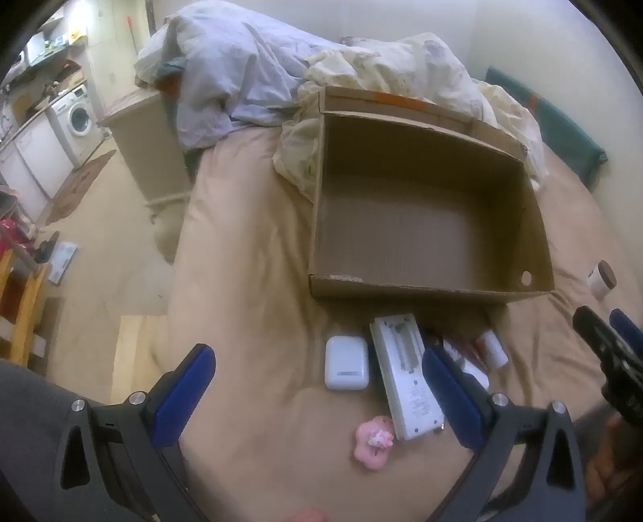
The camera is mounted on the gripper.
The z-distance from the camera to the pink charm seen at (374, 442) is 179 millimeters.
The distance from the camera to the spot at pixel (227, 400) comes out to 210 millimeters.
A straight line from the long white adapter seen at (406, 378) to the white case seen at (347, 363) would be 57 millimeters long.
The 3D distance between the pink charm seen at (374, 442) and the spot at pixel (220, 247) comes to 286 millimeters.
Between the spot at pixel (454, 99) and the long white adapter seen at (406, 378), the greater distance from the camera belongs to the spot at pixel (454, 99).
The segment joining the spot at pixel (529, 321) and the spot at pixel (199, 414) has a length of 436 millimeters.
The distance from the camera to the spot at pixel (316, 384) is 225 millimeters.
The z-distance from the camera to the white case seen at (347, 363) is 221 millimeters.
